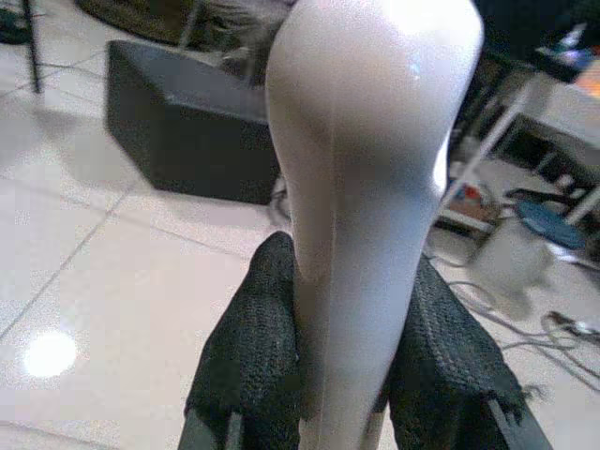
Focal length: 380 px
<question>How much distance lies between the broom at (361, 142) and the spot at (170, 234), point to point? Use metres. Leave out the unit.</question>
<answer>0.954</answer>
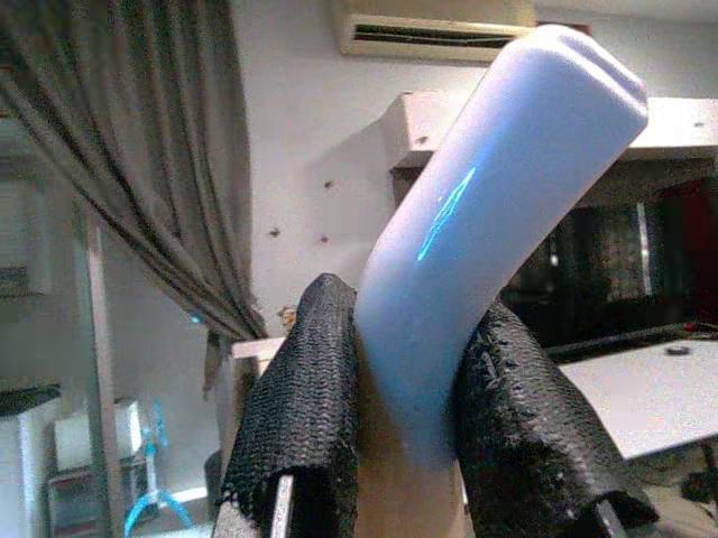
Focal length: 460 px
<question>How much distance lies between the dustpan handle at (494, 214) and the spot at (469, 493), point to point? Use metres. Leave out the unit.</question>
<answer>0.041</answer>
